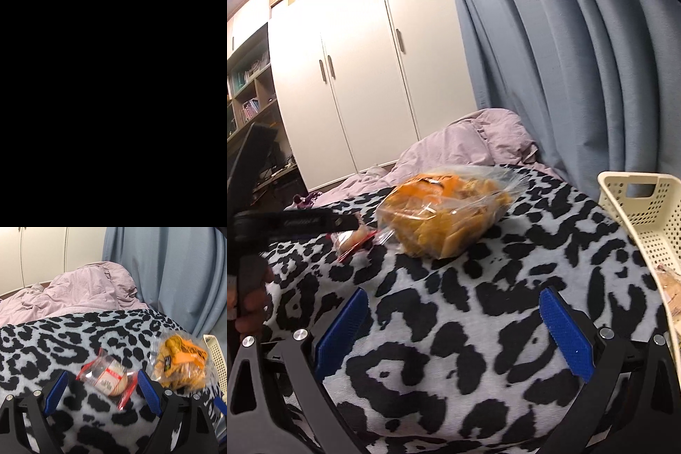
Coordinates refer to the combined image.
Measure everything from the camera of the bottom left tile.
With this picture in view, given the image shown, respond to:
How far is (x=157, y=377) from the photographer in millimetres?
144

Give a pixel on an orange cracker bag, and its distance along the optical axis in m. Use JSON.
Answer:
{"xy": [180, 363], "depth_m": 0.114}

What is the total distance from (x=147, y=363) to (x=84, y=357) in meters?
0.103

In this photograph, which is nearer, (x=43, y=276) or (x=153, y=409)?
(x=153, y=409)

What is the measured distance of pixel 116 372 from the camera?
0.412 ft

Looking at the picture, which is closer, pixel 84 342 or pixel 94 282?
pixel 84 342

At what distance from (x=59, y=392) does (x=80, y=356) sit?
79mm

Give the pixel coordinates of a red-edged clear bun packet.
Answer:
(110, 380)

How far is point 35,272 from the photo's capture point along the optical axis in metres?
0.674

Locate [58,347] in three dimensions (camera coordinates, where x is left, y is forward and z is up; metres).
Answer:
(0.089, 0.158, -0.012)

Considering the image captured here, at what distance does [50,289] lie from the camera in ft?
1.933

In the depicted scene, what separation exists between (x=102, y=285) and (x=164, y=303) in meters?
0.380

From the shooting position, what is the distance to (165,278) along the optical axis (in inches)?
17.09

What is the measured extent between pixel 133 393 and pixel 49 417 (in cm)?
11.4

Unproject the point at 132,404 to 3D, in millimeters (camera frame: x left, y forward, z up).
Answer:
(-28, 122, -84)

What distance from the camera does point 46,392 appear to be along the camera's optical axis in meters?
0.066

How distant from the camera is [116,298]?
0.650 meters

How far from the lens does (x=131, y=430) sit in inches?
3.80

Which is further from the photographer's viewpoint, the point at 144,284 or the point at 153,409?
the point at 144,284
